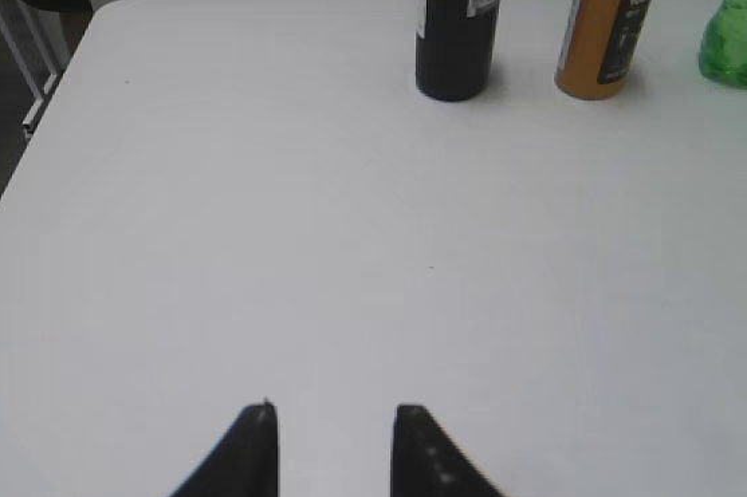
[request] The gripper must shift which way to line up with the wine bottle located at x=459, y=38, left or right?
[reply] Confirmed: right.
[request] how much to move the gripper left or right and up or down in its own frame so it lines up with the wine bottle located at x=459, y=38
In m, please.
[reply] You'd move 0.097 metres to the right and 0.065 metres up.
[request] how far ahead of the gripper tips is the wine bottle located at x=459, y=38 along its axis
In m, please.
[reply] 0.416 metres more.
